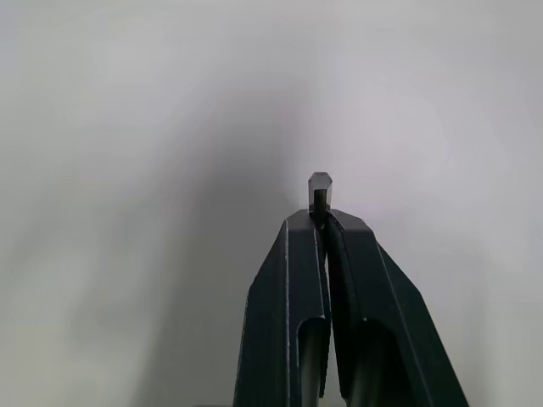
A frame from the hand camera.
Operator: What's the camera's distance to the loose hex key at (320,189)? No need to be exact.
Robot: 9 cm
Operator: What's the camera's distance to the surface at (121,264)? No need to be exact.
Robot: 12 cm
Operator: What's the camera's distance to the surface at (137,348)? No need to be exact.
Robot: 11 cm
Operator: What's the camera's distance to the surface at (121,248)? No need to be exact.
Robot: 12 cm
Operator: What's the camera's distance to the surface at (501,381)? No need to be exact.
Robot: 10 cm
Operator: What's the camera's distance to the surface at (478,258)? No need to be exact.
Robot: 11 cm
